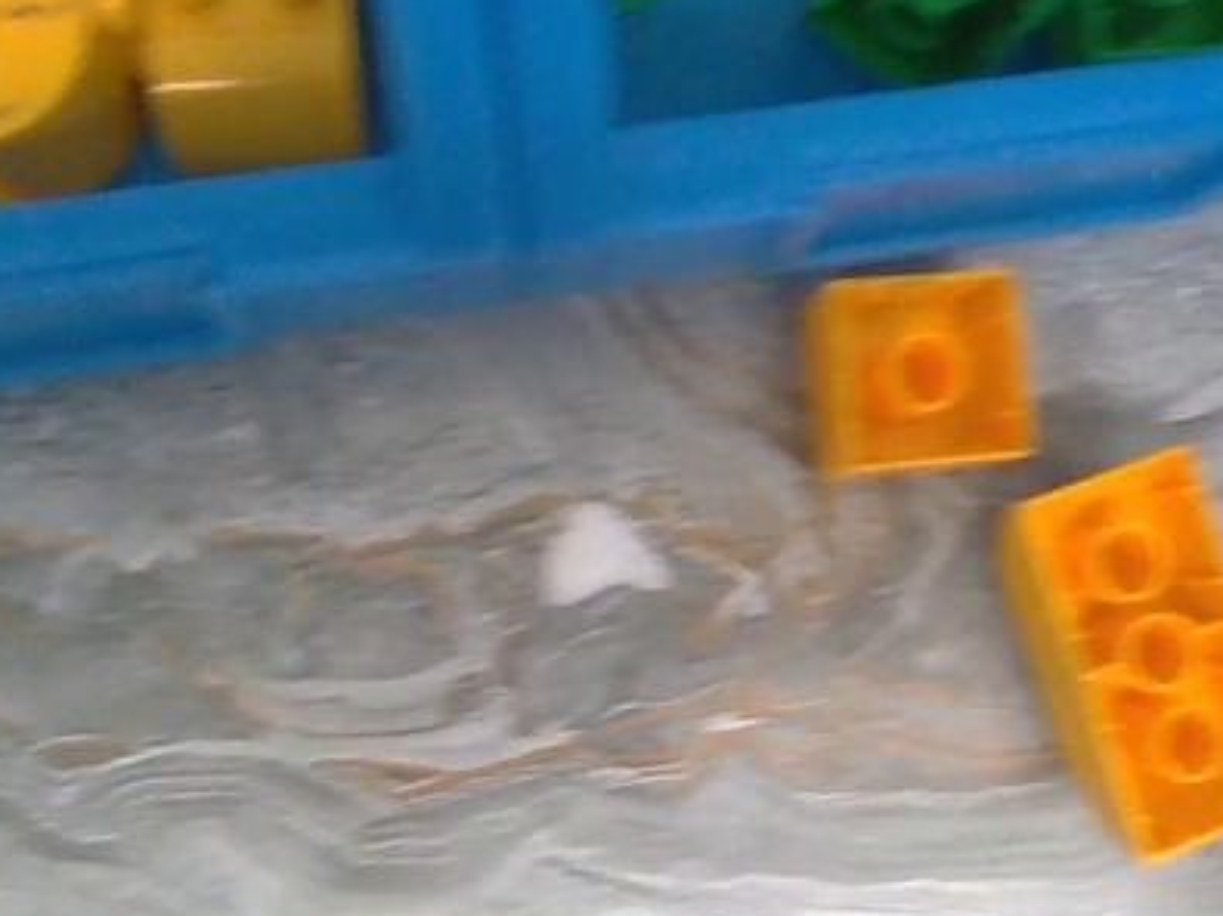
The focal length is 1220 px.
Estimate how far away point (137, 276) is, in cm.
15.4
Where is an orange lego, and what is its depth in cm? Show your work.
Location: (1119, 577)
Edge pixels: (1084, 480), (1211, 836)
Span in pixels = sqrt((1211 - 1084)^2 + (836 - 480)^2) = 378 px
Actual span ≈ 6.3 cm
Depth = focal length * actual span / span in pixels = 1220 * 6.3 / 378 = 20.3 cm
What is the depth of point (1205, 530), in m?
0.202
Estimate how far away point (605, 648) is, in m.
0.215
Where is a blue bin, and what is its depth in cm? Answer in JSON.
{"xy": [568, 143], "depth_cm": 14.6}
